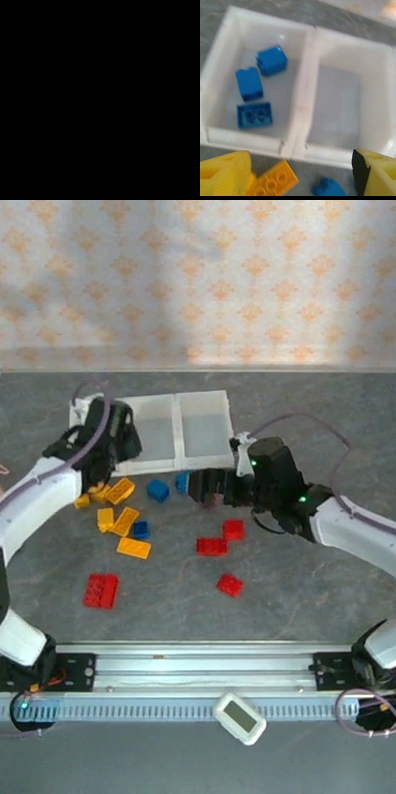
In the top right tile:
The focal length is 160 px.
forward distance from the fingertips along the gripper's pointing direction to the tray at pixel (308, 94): 10.5 cm
